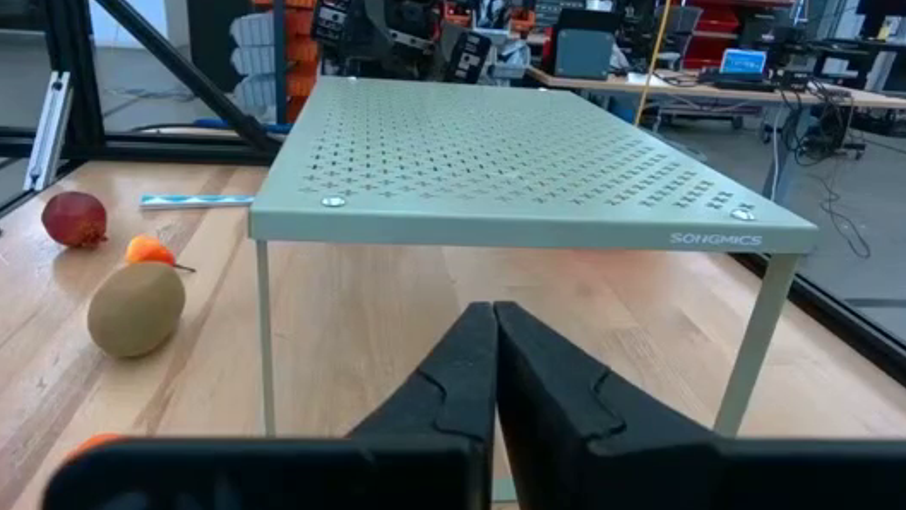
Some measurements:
the brown-green oval fruit seen at (137,302) depth value: 13 in
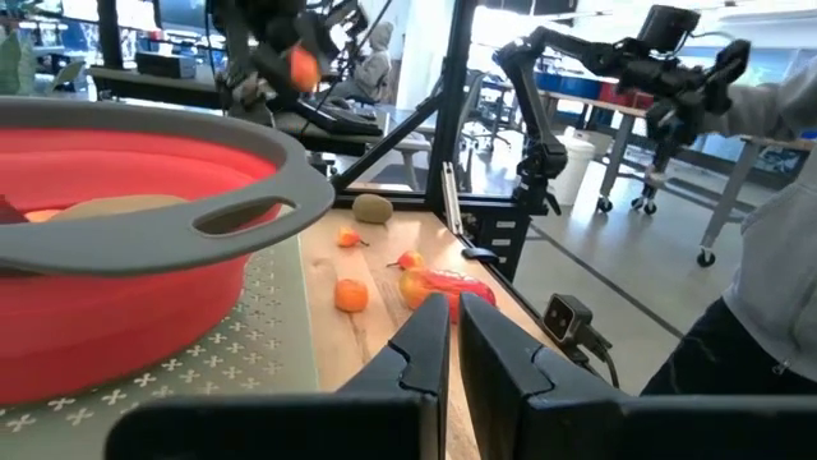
the kiwi seen at (373,210) depth value: 29 in
